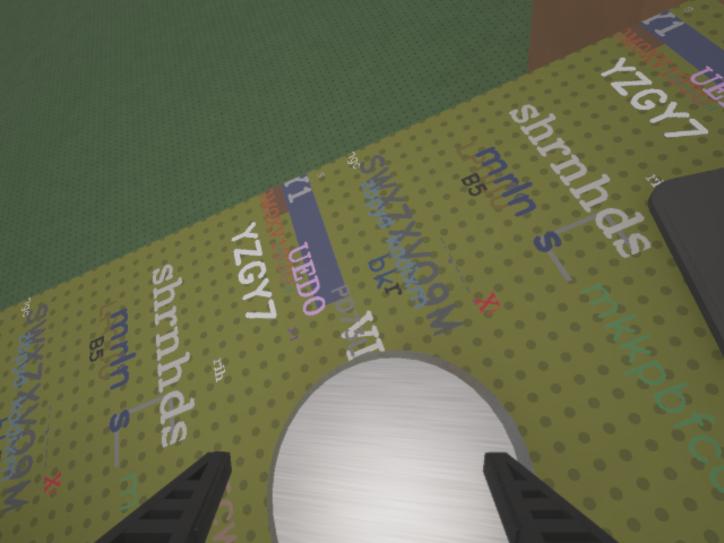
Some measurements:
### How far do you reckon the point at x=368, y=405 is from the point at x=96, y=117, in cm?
Somewhere around 254 cm.

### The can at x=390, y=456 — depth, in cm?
The camera is 13 cm from the can at x=390, y=456.

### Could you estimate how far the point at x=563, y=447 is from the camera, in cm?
Approximately 15 cm.

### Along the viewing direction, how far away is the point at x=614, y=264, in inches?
Close to 7 in.

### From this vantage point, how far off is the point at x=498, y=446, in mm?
Somewhere near 126 mm.

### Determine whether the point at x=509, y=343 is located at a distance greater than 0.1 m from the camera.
Yes

